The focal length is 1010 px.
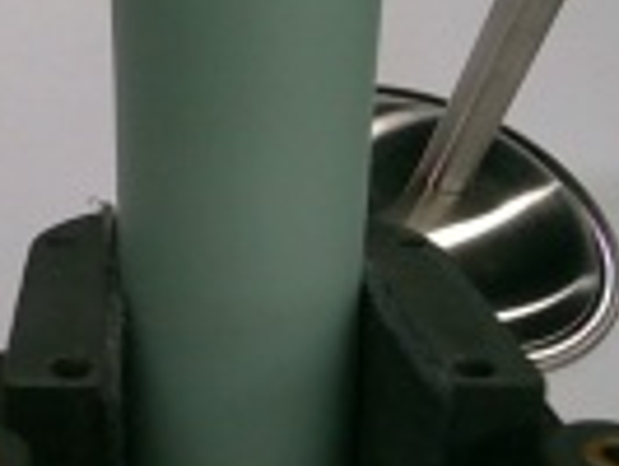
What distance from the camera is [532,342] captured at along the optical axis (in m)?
0.349

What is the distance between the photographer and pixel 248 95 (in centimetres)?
8.0

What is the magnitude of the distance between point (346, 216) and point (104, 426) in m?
0.028

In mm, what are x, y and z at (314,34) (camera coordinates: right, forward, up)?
(0, 81, 15)

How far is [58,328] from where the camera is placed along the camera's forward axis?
82mm

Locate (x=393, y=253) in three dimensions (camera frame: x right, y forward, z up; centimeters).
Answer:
(0.8, 10.3, -0.2)

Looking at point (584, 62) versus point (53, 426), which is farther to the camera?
point (584, 62)

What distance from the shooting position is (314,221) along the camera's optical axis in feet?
0.282

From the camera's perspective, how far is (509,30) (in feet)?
1.101

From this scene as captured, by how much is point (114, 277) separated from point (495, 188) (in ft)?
1.035

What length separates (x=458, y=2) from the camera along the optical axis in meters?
0.508

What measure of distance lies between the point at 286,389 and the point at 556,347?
0.274 m

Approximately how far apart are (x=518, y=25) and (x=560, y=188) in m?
0.097

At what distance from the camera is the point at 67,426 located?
7.4 cm

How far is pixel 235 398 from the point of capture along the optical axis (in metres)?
0.089

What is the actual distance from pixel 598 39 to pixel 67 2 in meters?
0.254

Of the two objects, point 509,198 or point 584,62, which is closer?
point 509,198

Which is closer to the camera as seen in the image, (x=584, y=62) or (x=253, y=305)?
(x=253, y=305)

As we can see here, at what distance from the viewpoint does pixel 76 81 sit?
1.275ft

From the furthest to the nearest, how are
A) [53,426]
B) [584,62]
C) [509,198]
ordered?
[584,62]
[509,198]
[53,426]

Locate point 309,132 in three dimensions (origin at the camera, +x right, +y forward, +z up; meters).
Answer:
(0.000, 0.083, 0.008)

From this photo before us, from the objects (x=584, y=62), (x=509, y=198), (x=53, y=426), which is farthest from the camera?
(x=584, y=62)
